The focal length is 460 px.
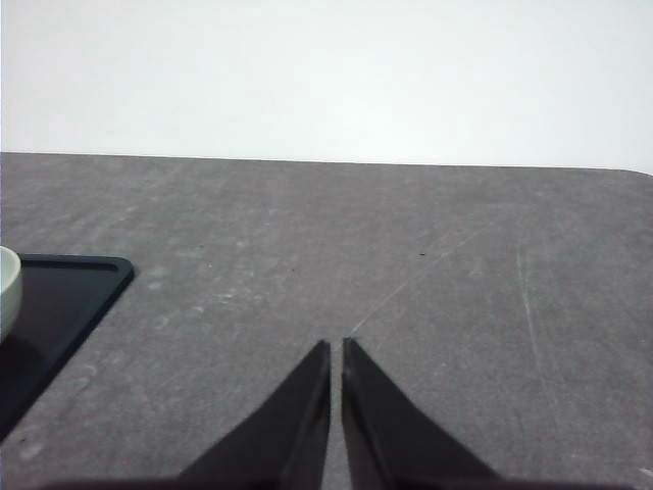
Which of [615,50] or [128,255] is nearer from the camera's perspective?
[128,255]

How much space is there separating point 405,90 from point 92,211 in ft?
1.464

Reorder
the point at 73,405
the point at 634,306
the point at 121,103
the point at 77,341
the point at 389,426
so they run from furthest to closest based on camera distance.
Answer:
1. the point at 121,103
2. the point at 634,306
3. the point at 77,341
4. the point at 73,405
5. the point at 389,426

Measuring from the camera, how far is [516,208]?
0.573m

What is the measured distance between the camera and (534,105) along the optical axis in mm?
672

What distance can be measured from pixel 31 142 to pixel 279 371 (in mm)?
655

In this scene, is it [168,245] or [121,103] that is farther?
[121,103]

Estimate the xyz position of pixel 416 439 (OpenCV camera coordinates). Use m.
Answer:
(0.013, 0.032, 0.077)

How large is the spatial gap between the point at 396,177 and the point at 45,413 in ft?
1.681

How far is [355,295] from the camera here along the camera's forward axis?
39.8 centimetres

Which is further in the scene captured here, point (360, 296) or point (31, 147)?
point (31, 147)

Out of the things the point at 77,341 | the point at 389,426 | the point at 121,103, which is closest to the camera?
the point at 389,426

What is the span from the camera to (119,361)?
322mm

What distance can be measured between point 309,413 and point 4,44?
813 mm

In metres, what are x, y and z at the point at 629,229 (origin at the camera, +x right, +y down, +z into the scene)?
(0.333, -0.017, 0.525)

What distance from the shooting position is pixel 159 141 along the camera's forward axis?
2.370 feet

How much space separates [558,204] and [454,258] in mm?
217

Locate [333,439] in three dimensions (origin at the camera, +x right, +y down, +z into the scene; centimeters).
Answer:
(-0.1, 11.4, 26.9)

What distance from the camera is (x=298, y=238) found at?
0.492 metres

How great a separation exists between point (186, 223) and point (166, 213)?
3.9 cm

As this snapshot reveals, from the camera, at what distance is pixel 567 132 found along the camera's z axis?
68.7 centimetres

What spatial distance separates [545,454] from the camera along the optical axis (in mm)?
262

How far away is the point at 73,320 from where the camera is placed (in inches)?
14.04
